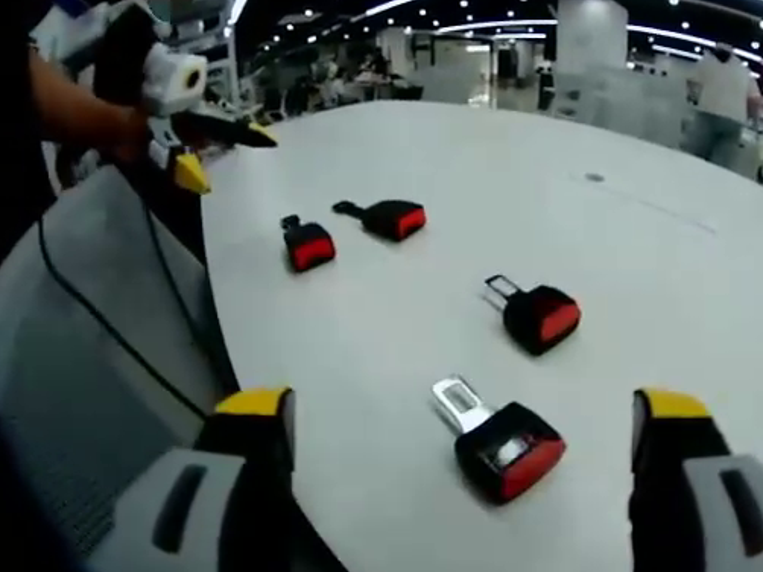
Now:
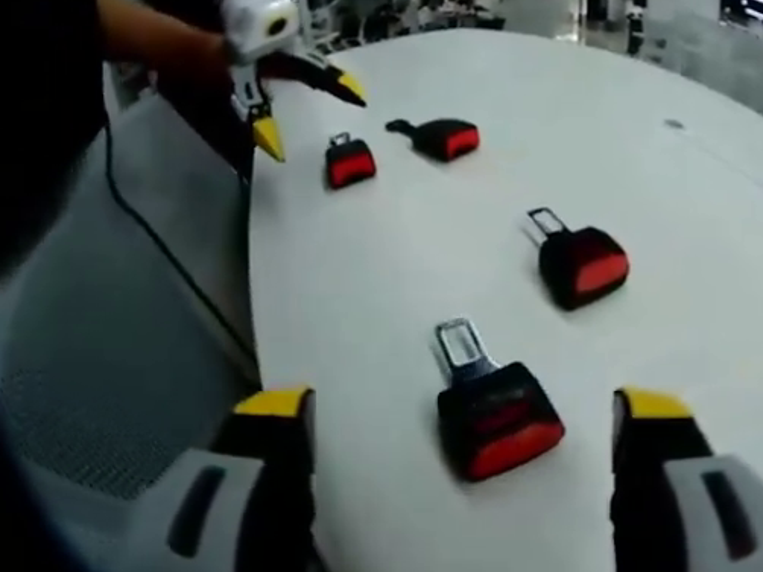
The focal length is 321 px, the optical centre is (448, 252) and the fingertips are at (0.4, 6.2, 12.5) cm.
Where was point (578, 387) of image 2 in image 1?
[564, 418]
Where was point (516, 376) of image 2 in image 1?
[516, 412]
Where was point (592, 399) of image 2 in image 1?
[575, 424]
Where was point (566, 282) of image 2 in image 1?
[532, 333]
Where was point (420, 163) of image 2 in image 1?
[373, 243]
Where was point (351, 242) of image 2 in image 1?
[329, 322]
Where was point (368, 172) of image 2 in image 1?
[328, 255]
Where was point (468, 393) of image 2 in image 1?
[483, 430]
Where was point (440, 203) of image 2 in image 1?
[399, 281]
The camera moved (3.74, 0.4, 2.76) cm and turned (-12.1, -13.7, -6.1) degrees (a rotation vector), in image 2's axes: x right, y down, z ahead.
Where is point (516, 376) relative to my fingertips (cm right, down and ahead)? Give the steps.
Same point in image 1: (516, 412)
Lens distortion: large, but it has little effect on this depth
With the camera's turn undone = (516, 412) rotated by (12.1, 13.7, 6.1) degrees = (578, 353)
Parallax in x = 578 - 516 = 62 px
Pixels from centre = 578 - 448 = 130 px
Depth = (focal length * move right - pixels from centre * move ahead) / parallax = (321 * 3.74 - 130 * 2.76) / 62 = (1200.54 - 358.8) / 62 = 841.74 / 62 = 13.6 cm
Right of the camera ~ 3.1 cm
Down from the camera ~ 5.6 cm
From the fingertips = (right, down, depth) - fingertips = (3.1, 5.6, 13.6) - (0.4, 6.2, 12.5) = (2.7, -0.6, 1.1) cm
Would the fingertips close on that exact spot? maybe
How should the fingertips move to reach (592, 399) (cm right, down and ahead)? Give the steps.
Same point in image 1: (575, 424)
Lens distortion: large, but it has little effect on this depth
With the camera's turn undone = (575, 424) rotated by (12.1, 13.7, 6.1) degrees = (640, 376)
Parallax in x = 640 - 592 = 48 px
Pixels from centre = 640 - 448 = 192 px
Depth = (focal length * move right - pixels from centre * move ahead) / parallax = (321 * 3.74 - 192 * 2.76) / 48 = (1200.54 - 529.92) / 48 = 670.62 / 48 = 14.0 cm
Right of the camera ~ 7.3 cm
Down from the camera ~ 7.5 cm
From the fingertips = (right, down, depth) - fingertips = (7.3, 7.5, 14.0) - (0.4, 6.2, 12.5) = (6.9, 1.3, 1.5) cm
Would the fingertips close on that exact spot? no
